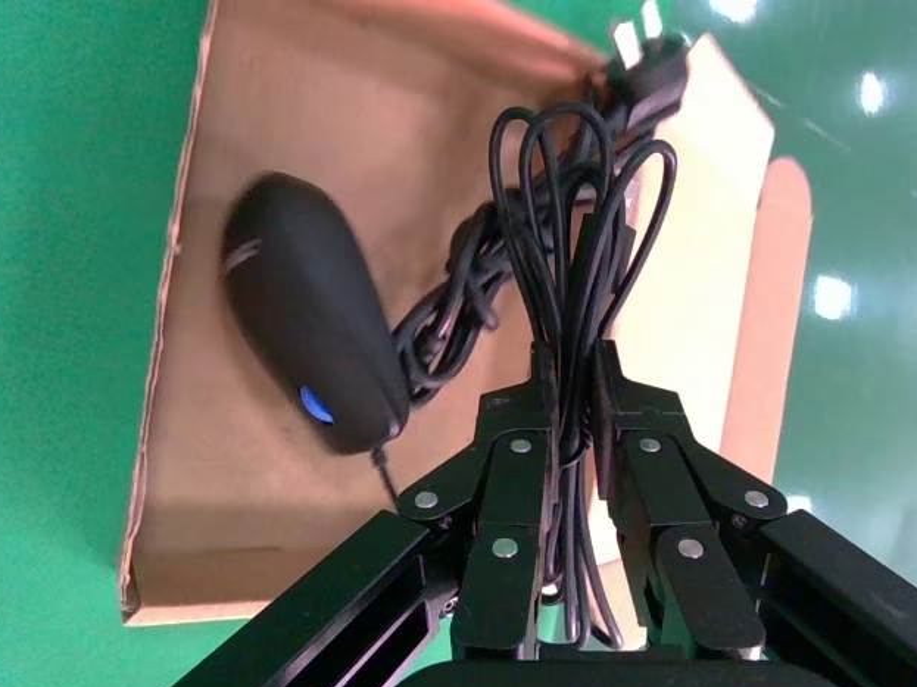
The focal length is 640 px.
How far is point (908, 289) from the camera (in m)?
0.606
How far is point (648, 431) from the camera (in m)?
0.120
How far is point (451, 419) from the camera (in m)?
0.312
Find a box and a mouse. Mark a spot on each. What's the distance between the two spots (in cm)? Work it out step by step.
Box: pixel (352, 91), depth ~ 27.1 cm
Mouse: pixel (301, 290), depth ~ 23.3 cm
Gap across the image ~ 8.9 cm
Depth gap = 27.1 - 23.3 = 3.8 cm
Distance = sqrt(gap across the image**2 + depth gap**2) = sqrt(8.9**2 + 3.8**2) = 9.7 cm
